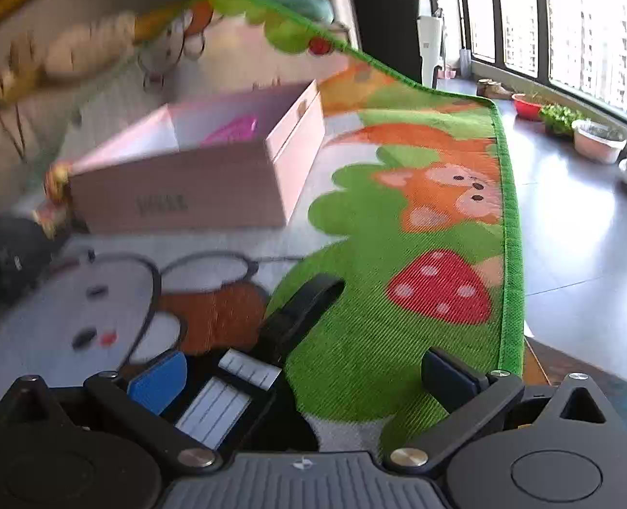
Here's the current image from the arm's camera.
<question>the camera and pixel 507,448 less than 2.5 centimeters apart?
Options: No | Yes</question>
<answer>No</answer>
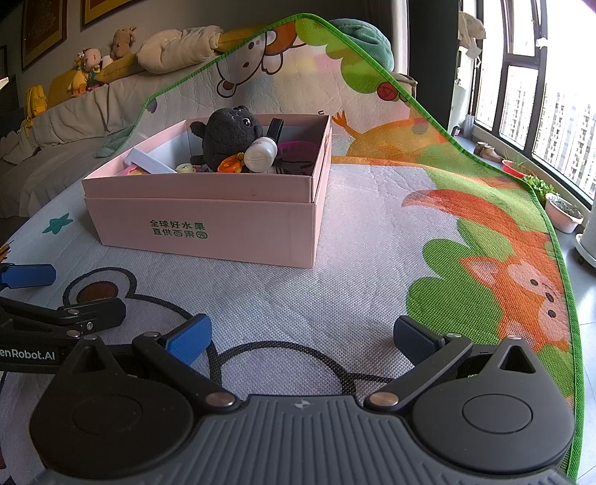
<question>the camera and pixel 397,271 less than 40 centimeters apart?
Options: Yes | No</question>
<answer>Yes</answer>
